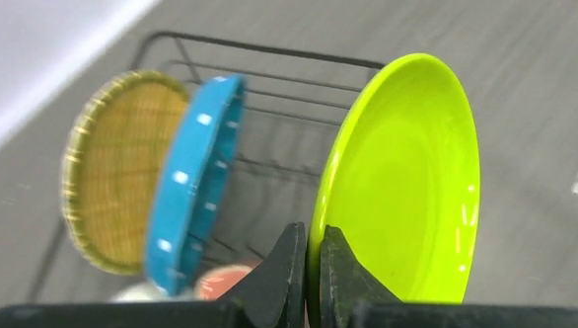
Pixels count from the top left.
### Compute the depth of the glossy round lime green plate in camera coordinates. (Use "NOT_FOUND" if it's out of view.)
194 millimetres

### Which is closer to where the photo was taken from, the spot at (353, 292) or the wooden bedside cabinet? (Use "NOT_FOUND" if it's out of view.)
NOT_FOUND

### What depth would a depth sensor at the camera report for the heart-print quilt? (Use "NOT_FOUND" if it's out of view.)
NOT_FOUND

